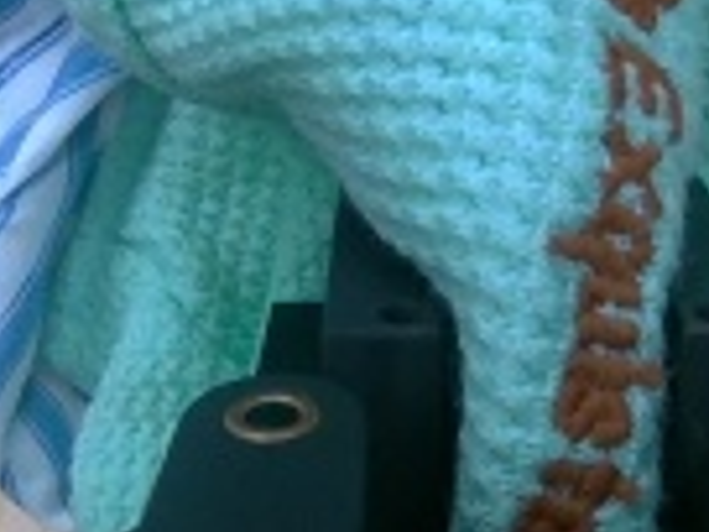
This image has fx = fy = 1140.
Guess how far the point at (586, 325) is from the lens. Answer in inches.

3.1 in

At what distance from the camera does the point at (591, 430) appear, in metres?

0.079 m

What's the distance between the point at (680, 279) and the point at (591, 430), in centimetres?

1.5 cm

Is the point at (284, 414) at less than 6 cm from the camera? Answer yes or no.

No

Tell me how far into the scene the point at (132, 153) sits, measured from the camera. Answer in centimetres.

12.7 cm

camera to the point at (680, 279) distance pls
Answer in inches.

3.3 in

